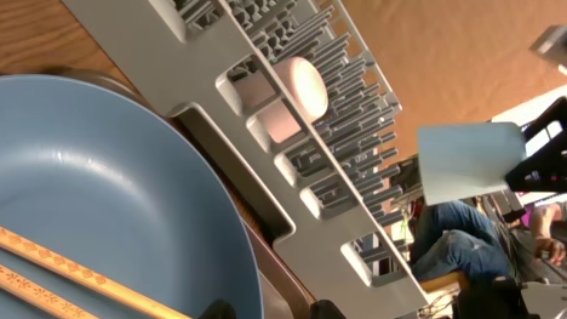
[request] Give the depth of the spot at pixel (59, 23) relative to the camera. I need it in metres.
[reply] 0.280 m
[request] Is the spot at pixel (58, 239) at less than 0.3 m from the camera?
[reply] yes
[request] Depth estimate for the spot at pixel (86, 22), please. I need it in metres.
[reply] 0.294 m
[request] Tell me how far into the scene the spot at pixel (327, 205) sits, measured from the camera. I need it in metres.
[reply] 0.358 m
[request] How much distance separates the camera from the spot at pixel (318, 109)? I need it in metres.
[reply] 0.349 m
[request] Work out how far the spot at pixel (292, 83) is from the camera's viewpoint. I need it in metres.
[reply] 0.332 m
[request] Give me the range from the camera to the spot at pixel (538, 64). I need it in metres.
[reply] 0.792 m
